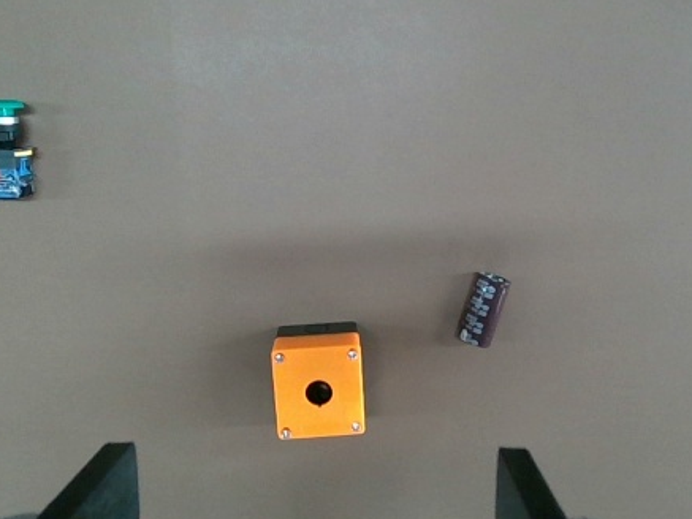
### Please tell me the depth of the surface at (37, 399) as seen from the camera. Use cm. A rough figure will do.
57 cm

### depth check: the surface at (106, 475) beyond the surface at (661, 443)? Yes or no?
no

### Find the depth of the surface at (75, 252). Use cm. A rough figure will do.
54 cm

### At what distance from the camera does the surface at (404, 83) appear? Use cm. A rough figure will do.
51 cm

